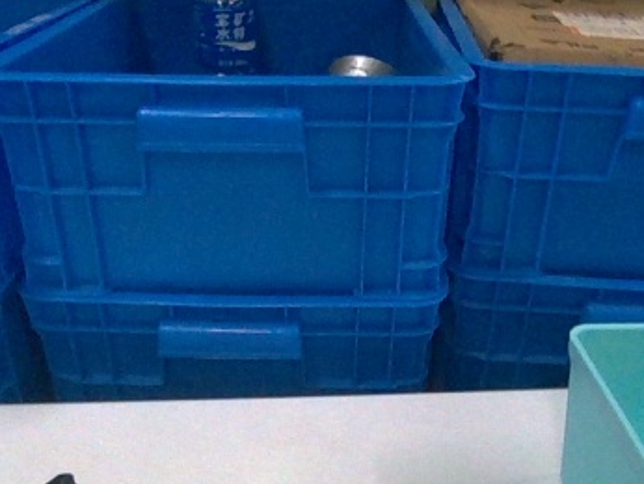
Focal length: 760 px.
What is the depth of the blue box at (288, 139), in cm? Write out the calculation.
Real size ≈ 28.5 cm
Edges: (4, 139), (451, 139)
Size in the image = 451 - 4 = 447 px
Depth = focal length * real size / size in the image = 760 * 28.5 / 447 = 48.5 cm
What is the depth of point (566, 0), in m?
0.763
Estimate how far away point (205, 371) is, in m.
0.573
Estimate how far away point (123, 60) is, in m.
0.766
